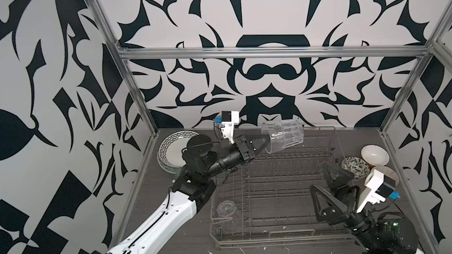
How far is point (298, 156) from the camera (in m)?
1.06
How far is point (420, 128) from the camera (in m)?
1.01
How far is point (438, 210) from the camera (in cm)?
91.0
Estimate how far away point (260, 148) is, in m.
0.64
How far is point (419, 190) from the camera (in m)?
1.03
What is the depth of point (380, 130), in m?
1.26
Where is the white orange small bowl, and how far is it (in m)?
(371, 153), 1.090 m
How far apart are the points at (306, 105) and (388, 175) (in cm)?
47.7
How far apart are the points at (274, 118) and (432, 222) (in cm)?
79.7
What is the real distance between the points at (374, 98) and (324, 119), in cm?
24.3
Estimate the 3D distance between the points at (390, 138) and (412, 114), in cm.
21.7
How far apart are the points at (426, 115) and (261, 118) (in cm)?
71.0
